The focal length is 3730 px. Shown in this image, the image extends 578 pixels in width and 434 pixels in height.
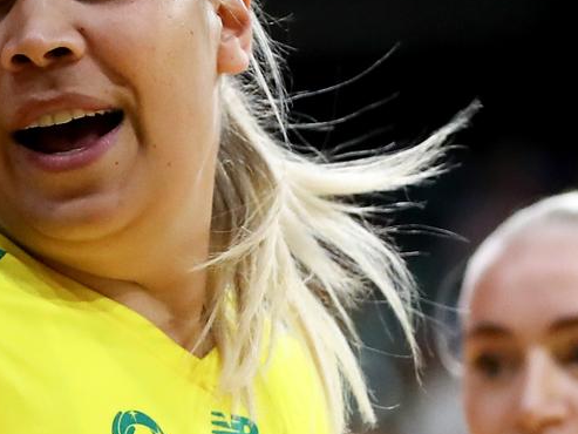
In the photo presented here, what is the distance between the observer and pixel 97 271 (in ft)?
14.6

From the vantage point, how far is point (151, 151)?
4.34 metres

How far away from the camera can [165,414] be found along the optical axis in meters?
4.28

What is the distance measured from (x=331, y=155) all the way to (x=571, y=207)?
0.50 m

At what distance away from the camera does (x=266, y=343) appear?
15.8ft

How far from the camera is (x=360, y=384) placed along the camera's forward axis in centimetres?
515

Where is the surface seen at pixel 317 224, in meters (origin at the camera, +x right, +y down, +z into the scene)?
(0.04, 0.01, 5.18)

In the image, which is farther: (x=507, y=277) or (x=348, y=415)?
(x=507, y=277)

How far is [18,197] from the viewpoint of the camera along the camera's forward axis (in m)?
4.31

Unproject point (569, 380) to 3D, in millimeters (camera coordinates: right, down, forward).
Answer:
(463, 270, 6191)

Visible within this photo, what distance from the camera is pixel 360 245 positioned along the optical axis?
17.2ft

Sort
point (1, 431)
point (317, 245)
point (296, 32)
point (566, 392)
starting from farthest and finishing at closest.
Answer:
point (296, 32)
point (566, 392)
point (317, 245)
point (1, 431)

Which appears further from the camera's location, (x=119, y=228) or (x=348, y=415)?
(x=348, y=415)

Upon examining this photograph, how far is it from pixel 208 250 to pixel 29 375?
84 cm

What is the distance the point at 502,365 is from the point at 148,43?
7.13 ft

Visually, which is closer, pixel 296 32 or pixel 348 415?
pixel 348 415

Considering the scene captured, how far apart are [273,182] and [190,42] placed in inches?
23.4

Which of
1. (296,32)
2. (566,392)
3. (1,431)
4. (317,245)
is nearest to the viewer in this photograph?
(1,431)

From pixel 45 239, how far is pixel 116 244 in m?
0.09

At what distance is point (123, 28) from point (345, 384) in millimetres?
1331

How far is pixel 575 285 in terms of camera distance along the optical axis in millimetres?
6233

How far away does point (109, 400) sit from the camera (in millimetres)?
4138

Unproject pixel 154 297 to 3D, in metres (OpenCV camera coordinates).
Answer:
(-0.17, 0.10, 4.61)
